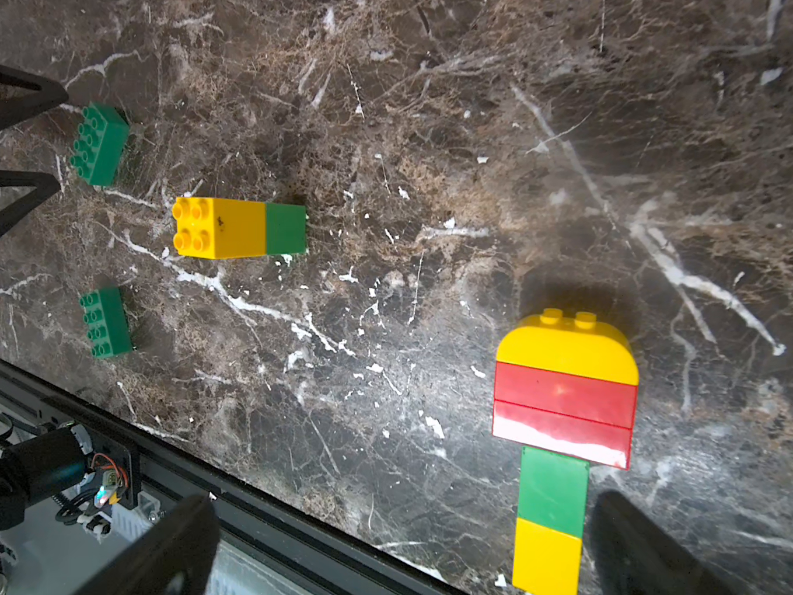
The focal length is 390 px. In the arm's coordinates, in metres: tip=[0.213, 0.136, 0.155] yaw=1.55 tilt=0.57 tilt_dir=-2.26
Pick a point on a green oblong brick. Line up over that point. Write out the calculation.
Green oblong brick: at (286, 240)
Going straight down, the gripper lands at: (510, 371)
Error right in the image ≈ -0.155 m
Error up in the image ≈ 0.061 m
Image right, in the arm's axes = (cos(yaw), sin(yaw)) = (cos(1.55), sin(1.55)) = (0.021, 1.000)
Image up, in the arm's axes = (-sin(yaw), cos(yaw)) = (-1.000, 0.021)
Move = error right × image right + error up × image up = -0.155 × (0.021, 1.000) + 0.061 × (-1.000, 0.021) = (-0.064, -0.154) m
Goal = tip + move = (0.213, 0.136) + (-0.064, -0.154) = (0.149, -0.018) m
Length of the move = √((-0.064)² + (-0.154)²) = 0.167 m
Lined up before moving (within 0.02 m)? 0.167 ≥ 0.02, so no
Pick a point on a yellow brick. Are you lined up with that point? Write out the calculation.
Yellow brick: at (547, 551)
Going straight down, the gripper lands at: (510, 371)
Error right in the image ≈ 0.021 m
Error up in the image ≈ -0.087 m
Image right, in the arm's axes = (cos(yaw), sin(yaw)) = (cos(1.55), sin(1.55)) = (0.021, 1.000)
Image up, in the arm's axes = (-sin(yaw), cos(yaw)) = (-1.000, 0.021)
Move = error right × image right + error up × image up = 0.021 × (0.021, 1.000) + (-0.087) × (-1.000, 0.021) = (0.087, 0.019) m
Goal = tip + move = (0.213, 0.136) + (0.087, 0.019) = (0.300, 0.155) m
Length of the move = √(0.087² + 0.019²) = 0.089 m
Lined up (within 0.02 m)? 0.089 ≥ 0.02, so no
